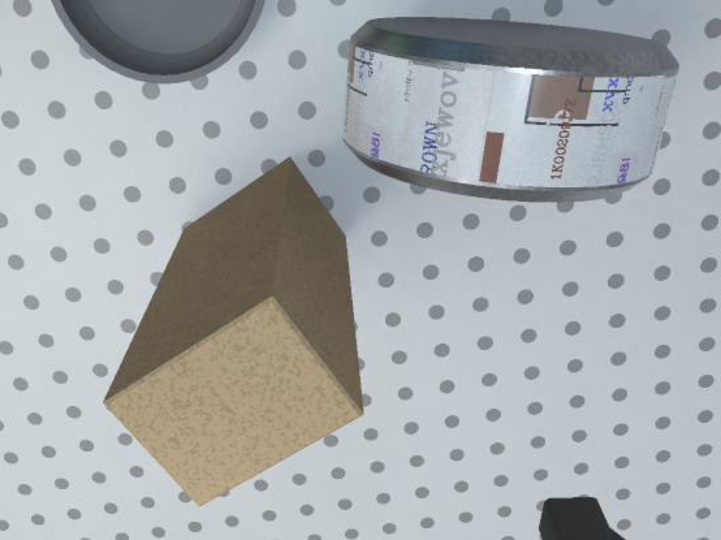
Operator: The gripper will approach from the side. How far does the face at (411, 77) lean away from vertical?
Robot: 49°.
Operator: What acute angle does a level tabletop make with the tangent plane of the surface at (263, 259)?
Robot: 90°.
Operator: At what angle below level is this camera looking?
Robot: 68°.
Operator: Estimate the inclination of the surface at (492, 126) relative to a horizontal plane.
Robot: 12°.
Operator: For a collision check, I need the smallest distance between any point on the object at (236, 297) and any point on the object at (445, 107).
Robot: 22 millimetres.
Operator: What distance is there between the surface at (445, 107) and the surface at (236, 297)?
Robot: 65 millimetres.
